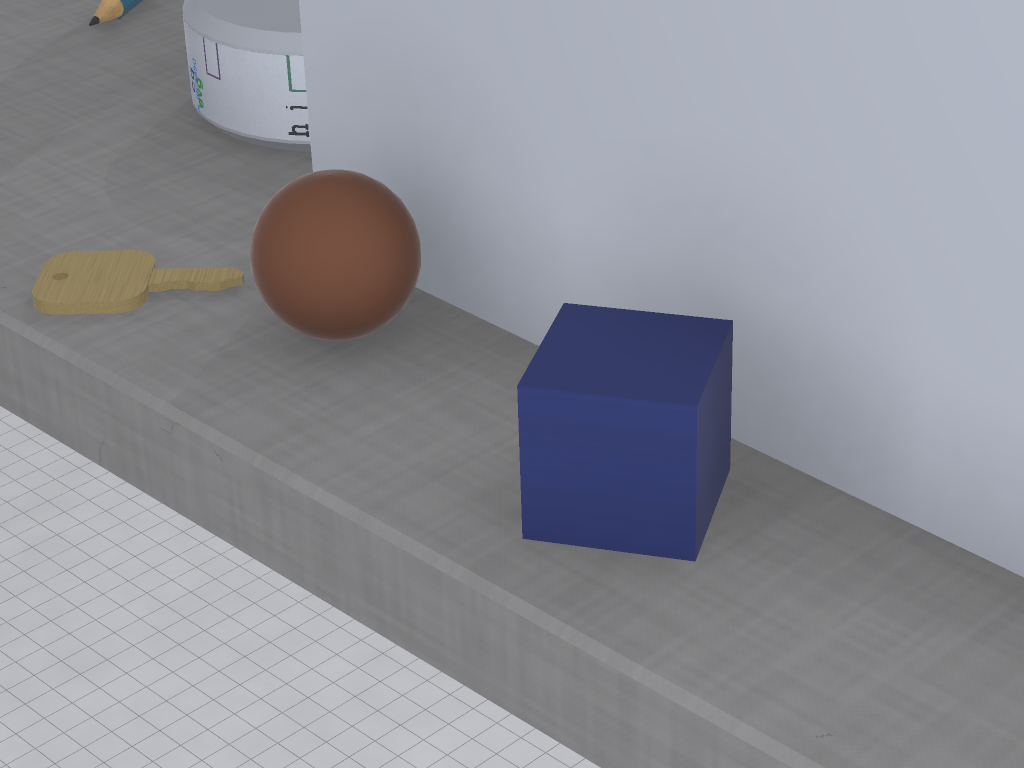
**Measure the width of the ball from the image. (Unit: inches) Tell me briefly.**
1.5 inches, roughly.

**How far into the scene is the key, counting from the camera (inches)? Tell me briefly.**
I'd estimate 21.6 inches.

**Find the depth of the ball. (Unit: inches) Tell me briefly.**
About 19.7 inches.

